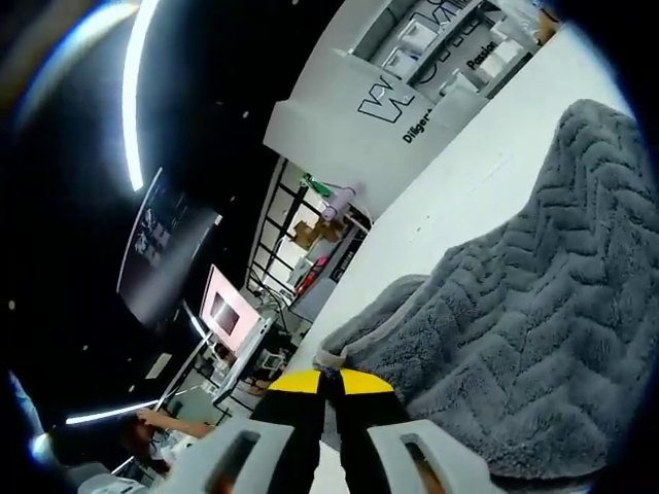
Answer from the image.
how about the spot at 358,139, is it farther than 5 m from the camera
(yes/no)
No
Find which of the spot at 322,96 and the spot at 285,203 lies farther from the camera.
The spot at 285,203
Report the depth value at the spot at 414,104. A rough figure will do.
1.8 m
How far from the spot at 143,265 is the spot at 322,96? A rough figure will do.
2.6 m
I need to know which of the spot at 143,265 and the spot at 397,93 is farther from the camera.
The spot at 397,93
